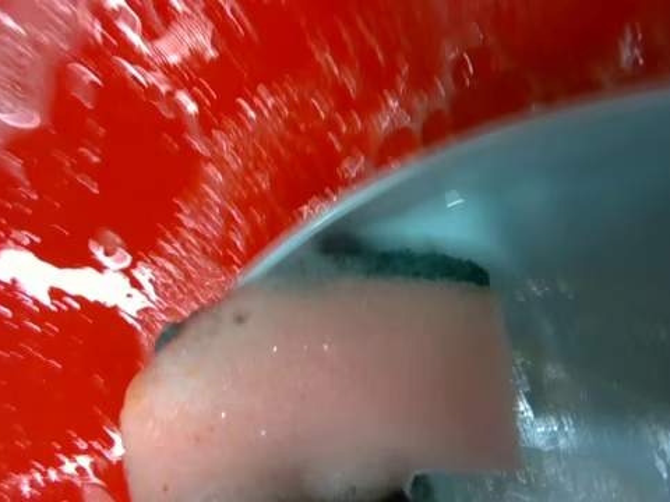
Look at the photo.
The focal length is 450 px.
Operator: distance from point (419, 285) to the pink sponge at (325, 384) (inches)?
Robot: Roughly 0.9 inches.
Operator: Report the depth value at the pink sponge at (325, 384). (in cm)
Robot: 7.2 centimeters or so.
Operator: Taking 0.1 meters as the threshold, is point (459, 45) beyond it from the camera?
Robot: No.
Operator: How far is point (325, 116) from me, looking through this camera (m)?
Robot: About 0.076 meters.
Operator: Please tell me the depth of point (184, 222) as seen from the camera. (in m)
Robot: About 0.086 meters from the camera.
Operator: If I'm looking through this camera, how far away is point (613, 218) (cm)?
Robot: Somewhere near 7.8 centimeters.
